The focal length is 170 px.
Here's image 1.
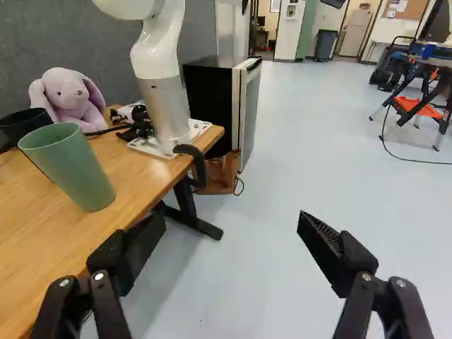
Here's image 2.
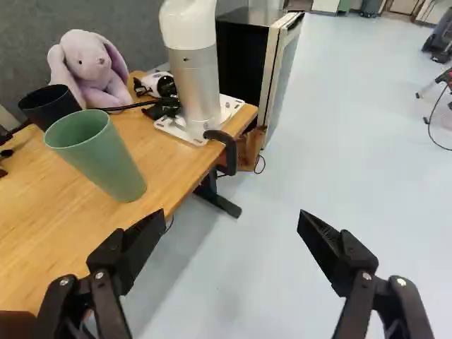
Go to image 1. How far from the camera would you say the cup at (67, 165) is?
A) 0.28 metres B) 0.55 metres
A
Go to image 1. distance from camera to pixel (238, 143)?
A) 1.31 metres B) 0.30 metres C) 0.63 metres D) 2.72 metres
A
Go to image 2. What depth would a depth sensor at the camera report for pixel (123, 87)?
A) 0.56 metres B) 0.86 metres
A
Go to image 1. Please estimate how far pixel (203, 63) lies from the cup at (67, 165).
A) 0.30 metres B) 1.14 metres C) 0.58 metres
B
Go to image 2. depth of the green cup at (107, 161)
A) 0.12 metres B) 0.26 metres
B
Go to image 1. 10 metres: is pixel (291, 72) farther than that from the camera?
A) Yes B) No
B
